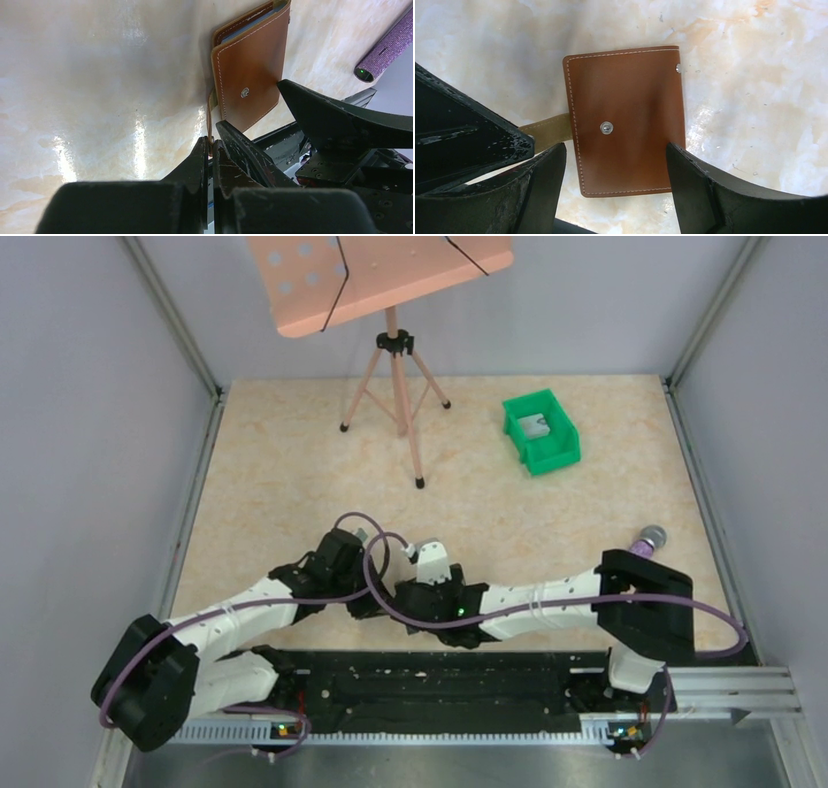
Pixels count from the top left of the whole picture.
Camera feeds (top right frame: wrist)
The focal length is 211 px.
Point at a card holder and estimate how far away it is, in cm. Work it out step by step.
Location: (630, 97)
Opposite edges: (597, 53), (607, 196)
Size in the image = sqrt((607 - 597)**2 + (196 - 53)**2) = 143 px
Real size ~ 10.3 cm
Distance from the camera = focal length * real size / size in the image = 211 * 10.3 / 143 = 15.2 cm
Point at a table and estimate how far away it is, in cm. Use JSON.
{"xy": [756, 97], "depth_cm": 15.6}
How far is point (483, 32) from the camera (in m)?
0.160
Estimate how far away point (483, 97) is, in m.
0.166
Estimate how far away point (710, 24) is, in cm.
15.2
